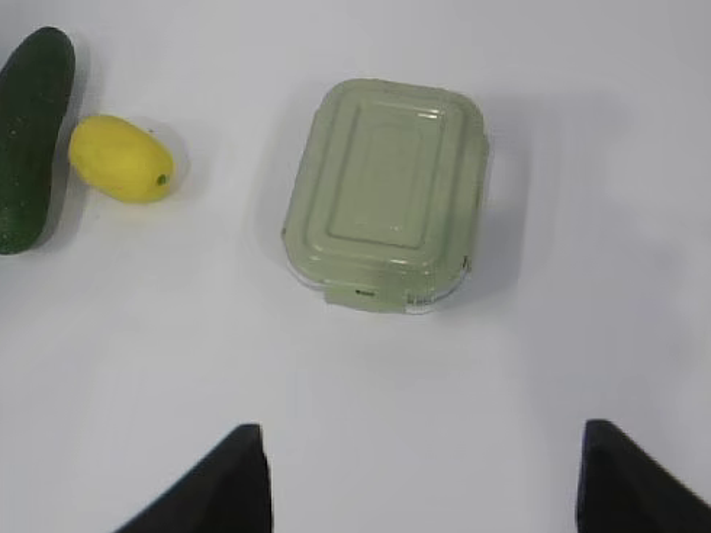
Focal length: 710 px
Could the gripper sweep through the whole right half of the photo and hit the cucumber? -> no
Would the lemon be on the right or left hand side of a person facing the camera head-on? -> right
